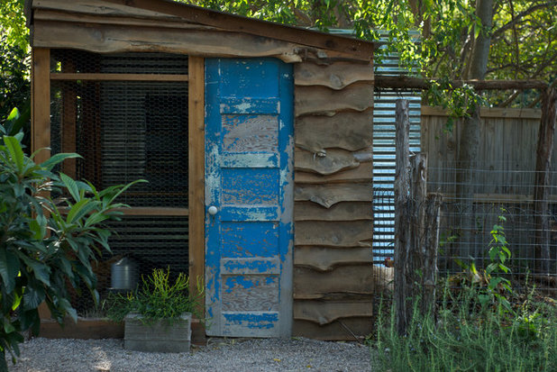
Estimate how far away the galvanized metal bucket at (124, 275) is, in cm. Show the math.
Endpoints: (125, 256), (125, 291)
Physical size: about 29.4 cm
Apparent size = 291 - 256 = 35 px
Focal length: about 630 px
Depth = focal length * physical size / apparent size = 630 * 29.4 / 35 = 529.2 cm
